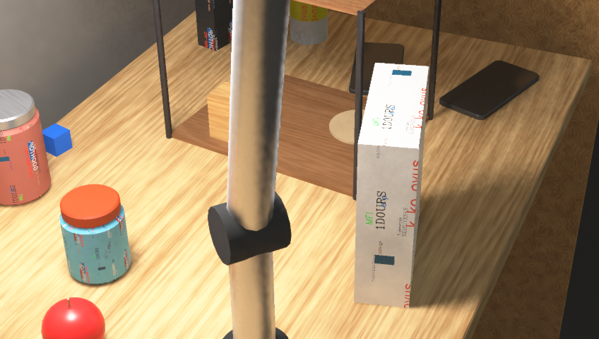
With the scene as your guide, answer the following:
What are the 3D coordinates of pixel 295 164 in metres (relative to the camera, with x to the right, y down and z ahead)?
(-0.005, -0.006, 1.309)

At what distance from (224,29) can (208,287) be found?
0.576 m

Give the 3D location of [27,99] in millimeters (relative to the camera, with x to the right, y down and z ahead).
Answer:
(-327, -83, 1220)

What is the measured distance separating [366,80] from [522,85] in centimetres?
22.5

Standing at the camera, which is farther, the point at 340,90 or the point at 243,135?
the point at 340,90

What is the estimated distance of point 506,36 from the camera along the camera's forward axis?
171.3cm

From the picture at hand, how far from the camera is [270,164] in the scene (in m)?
0.839

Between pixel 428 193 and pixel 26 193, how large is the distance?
19.46 inches

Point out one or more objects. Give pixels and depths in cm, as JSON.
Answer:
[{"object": "phone", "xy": [489, 90], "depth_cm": 145.8}, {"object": "jar", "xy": [95, 234], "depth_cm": 108.2}]

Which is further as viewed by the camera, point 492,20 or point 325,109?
point 492,20

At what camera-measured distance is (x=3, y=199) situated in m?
1.240

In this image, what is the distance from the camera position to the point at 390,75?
1092 mm

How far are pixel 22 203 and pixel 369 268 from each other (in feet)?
1.490

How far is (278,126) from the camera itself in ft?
2.689

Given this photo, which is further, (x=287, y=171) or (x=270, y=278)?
(x=287, y=171)

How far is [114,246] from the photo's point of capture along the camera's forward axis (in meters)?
1.104

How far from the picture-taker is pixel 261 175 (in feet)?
2.762

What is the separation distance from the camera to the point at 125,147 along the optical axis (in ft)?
4.458
